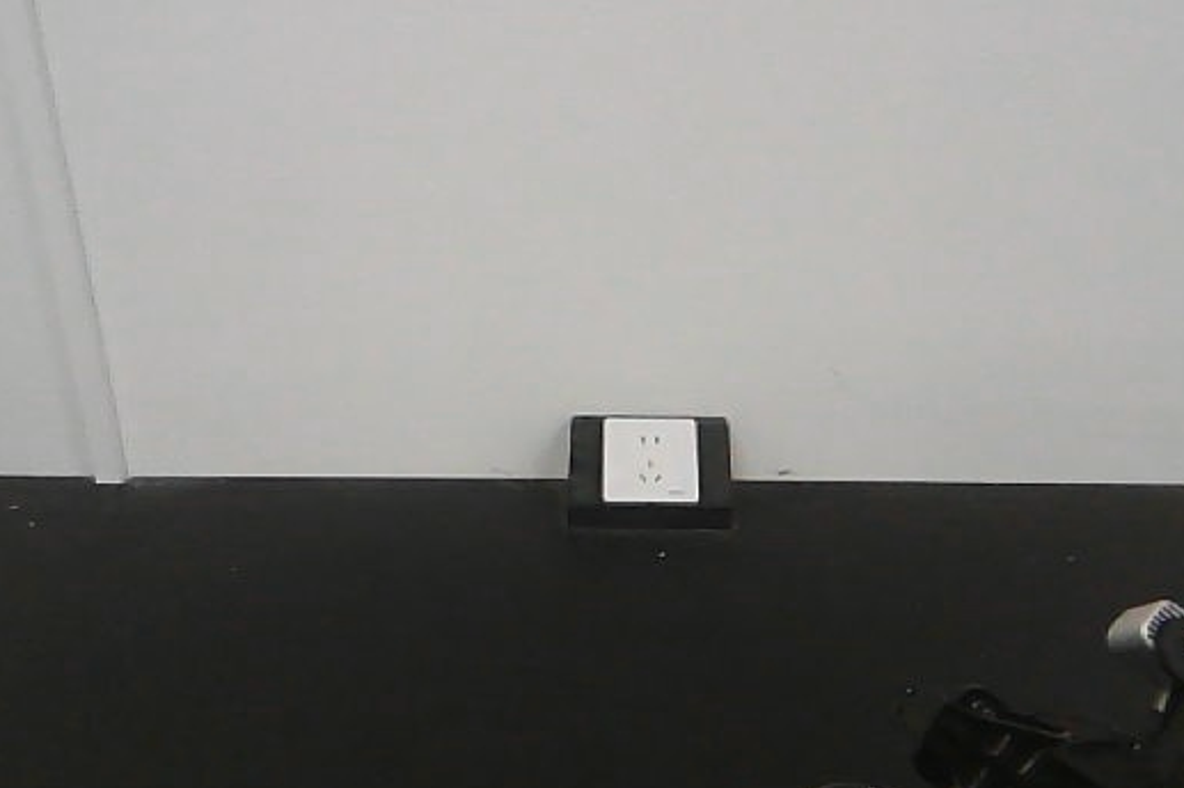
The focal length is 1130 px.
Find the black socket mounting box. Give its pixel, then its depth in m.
(715, 509), 0.991 m
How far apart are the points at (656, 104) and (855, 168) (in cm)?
17.7
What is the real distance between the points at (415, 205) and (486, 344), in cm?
14.1
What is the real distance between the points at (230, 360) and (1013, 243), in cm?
71.1
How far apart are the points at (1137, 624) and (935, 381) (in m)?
0.619
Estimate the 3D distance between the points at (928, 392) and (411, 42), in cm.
54.9
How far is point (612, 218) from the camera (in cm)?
97.6
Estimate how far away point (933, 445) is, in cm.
106.3
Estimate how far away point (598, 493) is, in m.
0.995
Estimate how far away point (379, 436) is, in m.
1.064
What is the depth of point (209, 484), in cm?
108.0
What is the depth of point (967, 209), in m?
0.973
